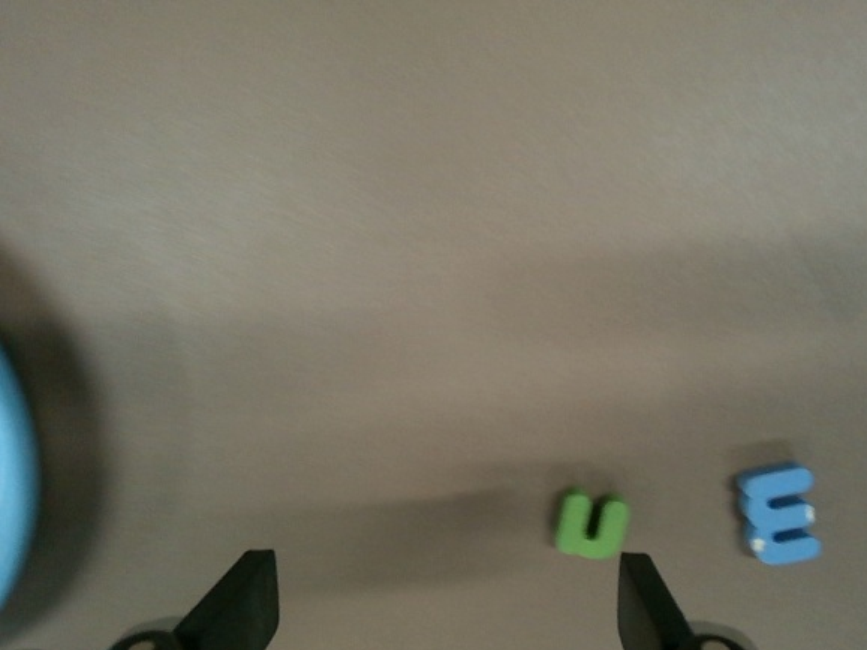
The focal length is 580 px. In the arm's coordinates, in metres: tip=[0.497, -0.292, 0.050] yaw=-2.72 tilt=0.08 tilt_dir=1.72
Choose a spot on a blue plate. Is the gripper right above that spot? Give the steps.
Blue plate: pixel (18, 442)
Where the gripper would land: (459, 505)
Error right in the picture: about -0.143 m
Error up in the picture: about 0.036 m
Picture right, in the arm's axes = (cos(yaw), sin(yaw)) = (cos(-2.72), sin(-2.72)) = (-0.912, -0.409)
Picture up, in the arm's axes = (-sin(yaw), cos(yaw)) = (0.409, -0.912)
Move = error right * picture right + error up * picture up = -0.143 * (-0.912, -0.409) + 0.036 * (0.409, -0.912) = (0.145, 0.026) m
New position = tip + move = (0.497, -0.292) + (0.145, 0.026) = (0.642, -0.266) m
Length of the move = sqrt(0.145^2 + 0.026^2) = 0.147 m
Lined up (within 0.02 m)? 0.147 >= 0.02, so no
